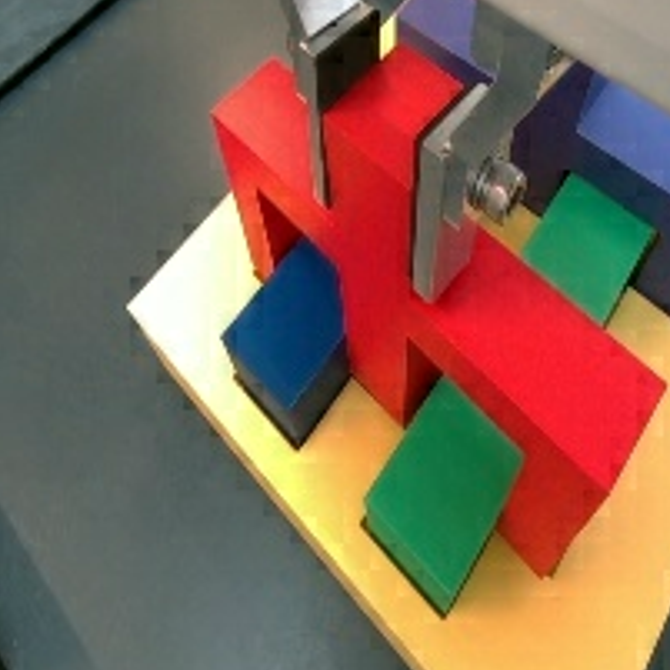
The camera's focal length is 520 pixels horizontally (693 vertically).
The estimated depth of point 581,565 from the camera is 182 millimetres.
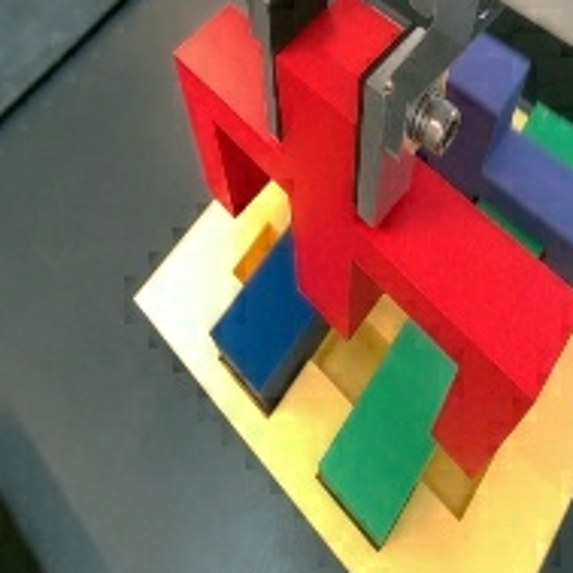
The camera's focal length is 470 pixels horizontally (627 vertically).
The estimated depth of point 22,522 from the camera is 306 millimetres.
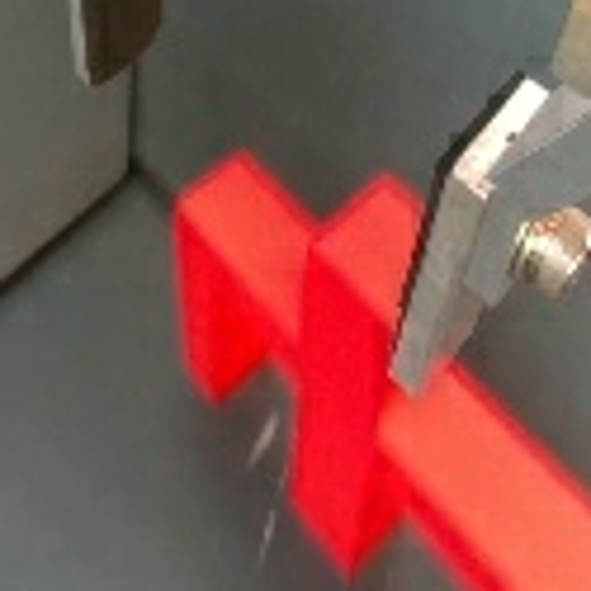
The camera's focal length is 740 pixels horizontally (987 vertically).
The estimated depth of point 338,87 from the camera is 303 millimetres.
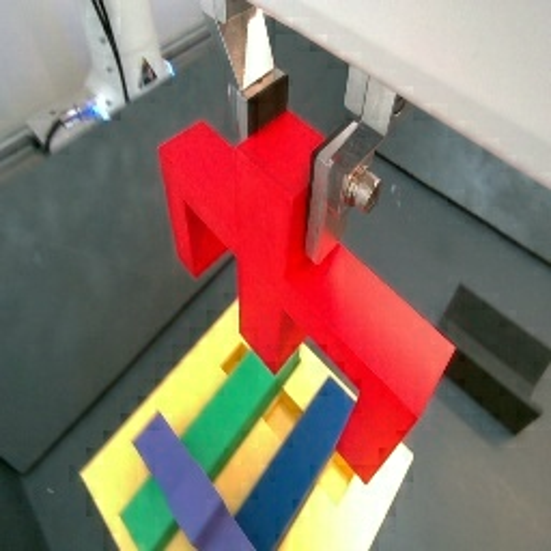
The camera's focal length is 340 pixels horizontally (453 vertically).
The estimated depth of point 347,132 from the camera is 117 millimetres.
